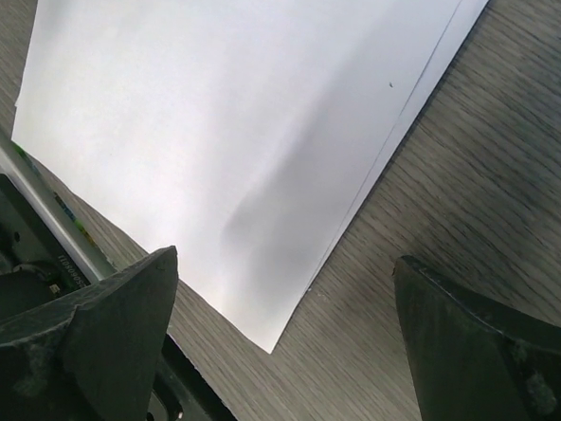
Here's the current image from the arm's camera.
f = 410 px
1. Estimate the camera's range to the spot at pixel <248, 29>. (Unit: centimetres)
17 centimetres.
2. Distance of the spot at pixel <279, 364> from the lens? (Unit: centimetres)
18 centimetres or so.
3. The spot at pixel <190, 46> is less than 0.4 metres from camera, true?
Yes
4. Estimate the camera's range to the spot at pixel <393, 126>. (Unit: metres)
Maybe 0.15 metres.
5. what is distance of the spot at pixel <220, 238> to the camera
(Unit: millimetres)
The camera is 190 millimetres from the spot at pixel <220, 238>.
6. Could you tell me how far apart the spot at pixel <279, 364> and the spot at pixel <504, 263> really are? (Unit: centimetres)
Straight line: 10 centimetres.
